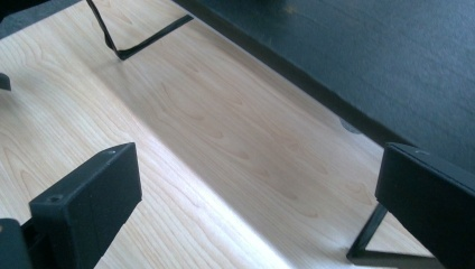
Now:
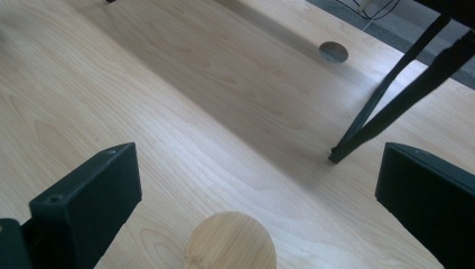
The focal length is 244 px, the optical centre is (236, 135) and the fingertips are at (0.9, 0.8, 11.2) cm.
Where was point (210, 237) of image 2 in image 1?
out of view
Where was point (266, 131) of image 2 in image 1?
[279, 220]
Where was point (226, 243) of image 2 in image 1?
out of view
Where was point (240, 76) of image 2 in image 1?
[254, 151]
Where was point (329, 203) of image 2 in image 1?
out of view
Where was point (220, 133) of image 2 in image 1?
[230, 222]
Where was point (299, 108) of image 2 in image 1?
[316, 191]
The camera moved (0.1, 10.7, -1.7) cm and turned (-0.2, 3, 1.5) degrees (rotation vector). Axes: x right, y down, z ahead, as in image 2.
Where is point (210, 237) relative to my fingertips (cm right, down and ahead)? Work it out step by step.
Match in image 1: out of view, so can't triangulate
Depth by eye ≈ 17.5 cm
Right of the camera = (x - centre x) · depth / focal length = (210 - 236) · 17.5 / 244 = -1.9 cm
Down from the camera = (y - centre y) · depth / focal length = (237 - 135) · 17.5 / 244 = 7.3 cm
From the fingertips = (right, down, depth) - fingertips = (-1.9, 7.3, 17.5) - (0.9, 0.8, 11.2) = (-2.8, 6.5, 6.3) cm
Is that point where the fingertips would close? no
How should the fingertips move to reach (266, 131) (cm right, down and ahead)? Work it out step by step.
Match in image 1: (279, 220)
Lens distortion: small
Corrected for the turn = (279, 220) rotated by (0.2, -3, -1.5) degrees = (268, 217)
Shift in y = 217 - 131 = 86 px
Pixels from centre = 217 - 135 = 82 px
Depth = (focal length · move down - pixels from centre · move ahead) / shift = (244 · 10.7 - 82 · (-1.7)) / 86 = (2610.8 - (-139.4)) / 86 = 2750.2 / 86 = 32.0 cm
Right of the camera = (x - centre x) · depth / focal length = (266 - 236) · 32.0 / 244 = 3.9 cm
Down from the camera = (y - centre y) · depth / focal length = (131 - 135) · 32.0 / 244 = -0.5 cm
From the fingertips = (right, down, depth) - fingertips = (3.9, -0.5, 32.0) - (0.9, 0.8, 11.2) = (3.0, -1.3, 20.8) cm
Is that point where the fingertips would close? no
